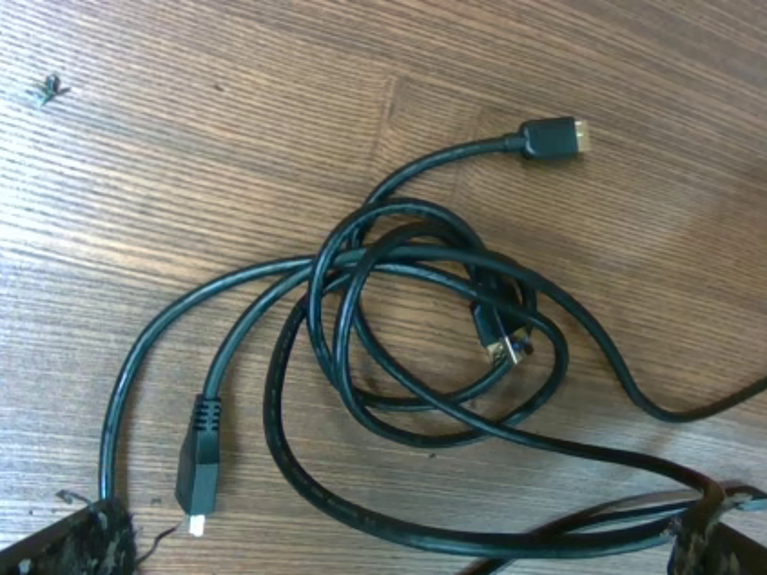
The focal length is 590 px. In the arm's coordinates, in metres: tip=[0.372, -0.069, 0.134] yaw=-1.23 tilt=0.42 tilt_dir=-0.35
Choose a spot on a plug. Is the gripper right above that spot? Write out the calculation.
Plug: at (198, 465)
Spot straight below the gripper: (306, 362)
Offset right in the picture ≈ -0.041 m
Offset up in the picture ≈ -0.035 m
Picture right, in the arm's axes = (cos(yaw), sin(yaw)) = (cos(-1.23), sin(-1.23)) = (0.334, -0.942)
Picture up, in the arm's axes = (-sin(yaw), cos(yaw)) = (0.942, 0.334)
Move = offset right × picture right + offset up × picture up = -0.041 × (0.334, -0.942) + (-0.035) × (0.942, 0.334) = (-0.047, 0.027) m
Target = tip + move = (0.372, -0.069) + (-0.047, 0.027) = (0.325, -0.042) m
Distance to move = √((-0.047)² + 0.027²) = 0.054 m
Lined up (within 0.02 m)? 0.054 ≥ 0.02, so no
